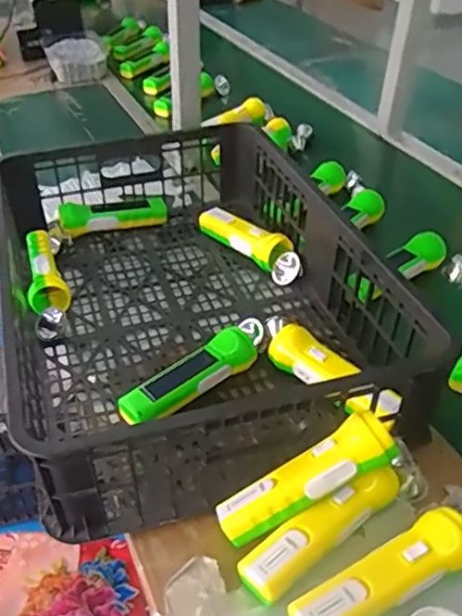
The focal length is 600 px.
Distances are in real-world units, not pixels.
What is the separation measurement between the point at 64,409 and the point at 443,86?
3.879 ft

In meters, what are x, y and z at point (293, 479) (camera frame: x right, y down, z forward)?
(0.053, 0.146, 0.500)

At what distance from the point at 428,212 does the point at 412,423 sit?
0.618 metres

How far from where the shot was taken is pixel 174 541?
0.511 meters

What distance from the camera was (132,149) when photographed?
2.813 feet

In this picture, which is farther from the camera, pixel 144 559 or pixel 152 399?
pixel 152 399

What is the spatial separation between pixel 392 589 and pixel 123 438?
23.9cm

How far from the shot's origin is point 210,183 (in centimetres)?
101.3

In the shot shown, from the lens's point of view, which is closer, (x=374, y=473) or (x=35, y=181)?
(x=374, y=473)

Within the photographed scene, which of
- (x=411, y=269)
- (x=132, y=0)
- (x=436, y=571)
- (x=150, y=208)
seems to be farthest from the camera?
(x=132, y=0)

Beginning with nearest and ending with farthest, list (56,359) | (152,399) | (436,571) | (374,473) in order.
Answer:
1. (436,571)
2. (374,473)
3. (152,399)
4. (56,359)

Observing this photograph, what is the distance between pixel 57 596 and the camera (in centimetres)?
68.0

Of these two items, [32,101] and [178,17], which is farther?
[32,101]

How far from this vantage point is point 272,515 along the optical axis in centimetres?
49.4

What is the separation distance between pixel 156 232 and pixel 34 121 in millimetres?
508

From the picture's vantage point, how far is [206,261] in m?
0.844

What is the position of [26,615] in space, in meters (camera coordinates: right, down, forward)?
(-0.240, 0.360, 0.654)

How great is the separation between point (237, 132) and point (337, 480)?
1.850 feet

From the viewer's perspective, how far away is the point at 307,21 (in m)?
1.828

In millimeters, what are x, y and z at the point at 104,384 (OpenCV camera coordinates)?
(-142, 86, 652)

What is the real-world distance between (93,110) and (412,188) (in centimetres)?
68.1

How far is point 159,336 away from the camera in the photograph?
2.364 ft

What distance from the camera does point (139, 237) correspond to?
0.881 meters
